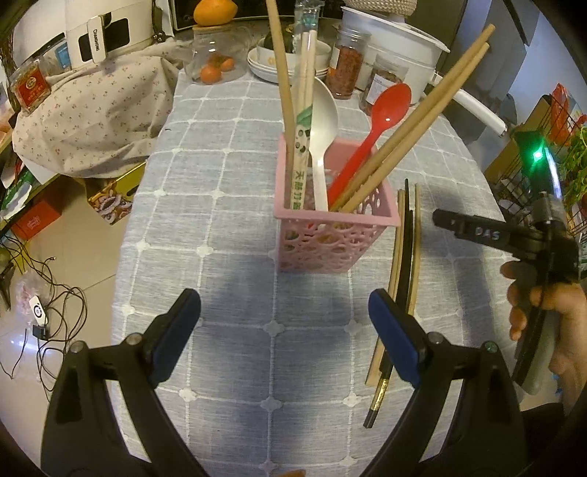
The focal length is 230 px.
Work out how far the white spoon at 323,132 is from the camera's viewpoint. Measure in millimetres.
145mm

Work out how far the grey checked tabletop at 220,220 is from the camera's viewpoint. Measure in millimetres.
228mm

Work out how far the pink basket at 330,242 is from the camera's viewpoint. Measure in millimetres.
154mm

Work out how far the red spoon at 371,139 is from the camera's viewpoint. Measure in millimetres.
151mm

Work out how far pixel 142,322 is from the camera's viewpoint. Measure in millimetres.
170mm

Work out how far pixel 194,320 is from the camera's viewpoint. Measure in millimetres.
100mm

